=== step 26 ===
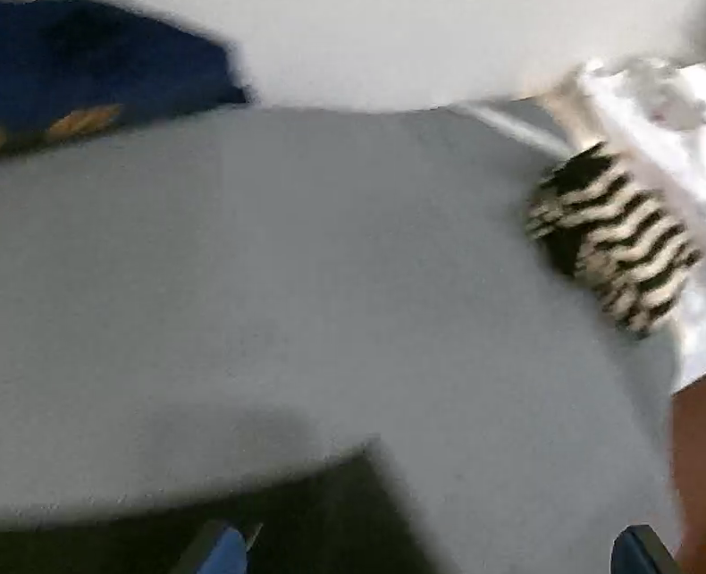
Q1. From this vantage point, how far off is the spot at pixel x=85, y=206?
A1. approx. 38.3 centimeters

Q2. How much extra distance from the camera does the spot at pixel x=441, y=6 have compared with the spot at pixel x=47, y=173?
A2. approx. 24.4 centimeters

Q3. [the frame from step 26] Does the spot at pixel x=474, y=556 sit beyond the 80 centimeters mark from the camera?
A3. no

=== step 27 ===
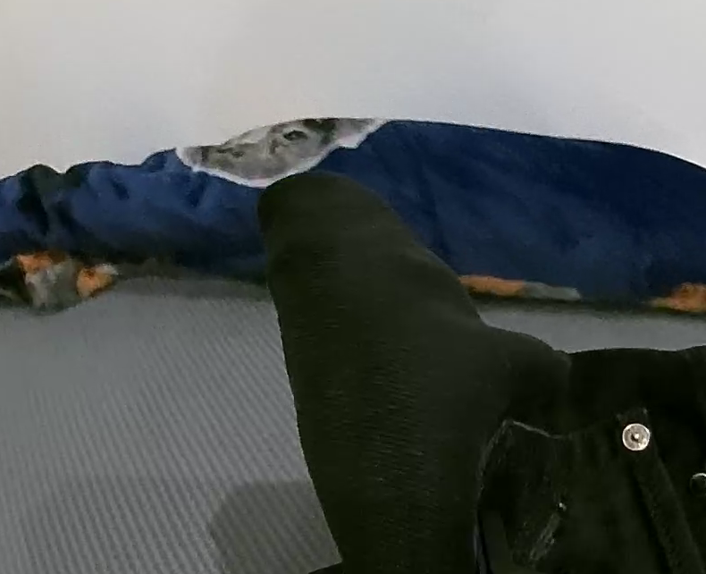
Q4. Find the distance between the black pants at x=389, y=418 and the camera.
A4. approx. 10.6 centimeters

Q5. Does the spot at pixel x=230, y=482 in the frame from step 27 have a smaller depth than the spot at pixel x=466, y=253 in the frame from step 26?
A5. yes

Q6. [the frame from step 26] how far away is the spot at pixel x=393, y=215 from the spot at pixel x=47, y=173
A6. approx. 32.2 centimeters

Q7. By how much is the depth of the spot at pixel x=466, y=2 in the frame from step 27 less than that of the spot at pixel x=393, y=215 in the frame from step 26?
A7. 15.6 centimeters

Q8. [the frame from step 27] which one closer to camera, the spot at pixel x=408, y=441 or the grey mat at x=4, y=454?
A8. the spot at pixel x=408, y=441

